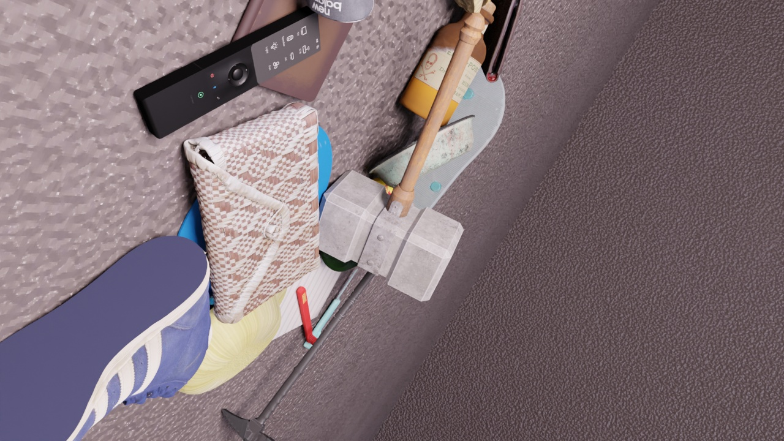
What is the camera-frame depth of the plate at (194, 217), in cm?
57.9
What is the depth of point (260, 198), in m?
0.47
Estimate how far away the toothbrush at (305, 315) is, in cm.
84.8
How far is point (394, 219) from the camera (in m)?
0.58
